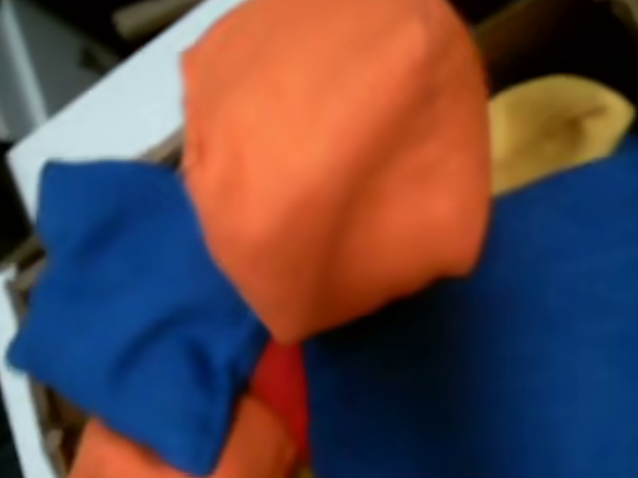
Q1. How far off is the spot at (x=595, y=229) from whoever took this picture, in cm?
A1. 13.4 centimetres.

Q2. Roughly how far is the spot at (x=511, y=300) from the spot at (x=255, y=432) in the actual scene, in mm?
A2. 70 millimetres.

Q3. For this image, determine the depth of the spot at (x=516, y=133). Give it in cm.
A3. 16.3 centimetres.

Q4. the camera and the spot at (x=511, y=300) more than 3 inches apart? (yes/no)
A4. Yes.

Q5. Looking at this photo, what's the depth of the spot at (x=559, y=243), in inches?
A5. 5.3 inches.

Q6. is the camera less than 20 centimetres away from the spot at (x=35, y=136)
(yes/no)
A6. No.

